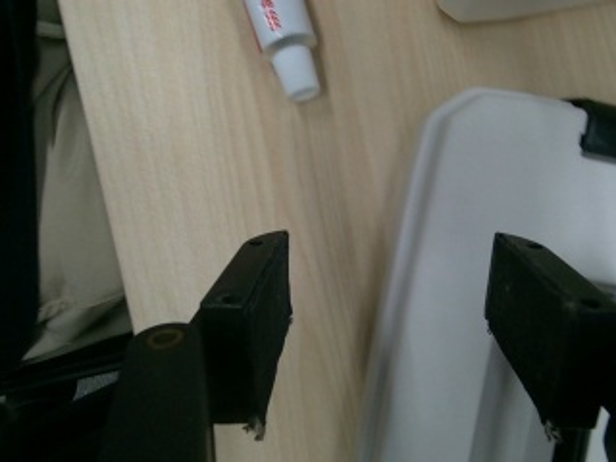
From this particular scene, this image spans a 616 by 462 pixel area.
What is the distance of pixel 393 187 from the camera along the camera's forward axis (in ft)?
0.566

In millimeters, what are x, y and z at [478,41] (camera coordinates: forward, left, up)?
(169, -72, 80)

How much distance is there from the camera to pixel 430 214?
0.145 meters

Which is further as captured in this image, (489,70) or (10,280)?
(10,280)

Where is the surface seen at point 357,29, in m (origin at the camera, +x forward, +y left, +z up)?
(0.170, -0.020, 0.083)

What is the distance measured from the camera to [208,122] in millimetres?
172

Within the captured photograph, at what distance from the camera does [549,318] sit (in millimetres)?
72

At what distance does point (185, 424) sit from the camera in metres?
0.053

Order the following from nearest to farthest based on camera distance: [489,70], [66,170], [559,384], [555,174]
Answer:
1. [559,384]
2. [555,174]
3. [489,70]
4. [66,170]

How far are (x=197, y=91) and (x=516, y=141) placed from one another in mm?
125

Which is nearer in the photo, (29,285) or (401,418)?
(401,418)

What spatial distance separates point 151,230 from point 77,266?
0.106 metres

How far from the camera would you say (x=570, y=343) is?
0.217 feet

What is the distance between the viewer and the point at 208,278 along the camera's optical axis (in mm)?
175

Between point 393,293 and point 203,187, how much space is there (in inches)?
3.42

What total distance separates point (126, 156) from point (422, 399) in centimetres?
14.8

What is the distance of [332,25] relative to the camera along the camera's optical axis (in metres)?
0.170

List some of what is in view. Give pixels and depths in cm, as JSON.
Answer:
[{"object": "lid", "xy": [536, 193], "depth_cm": 14.4}]
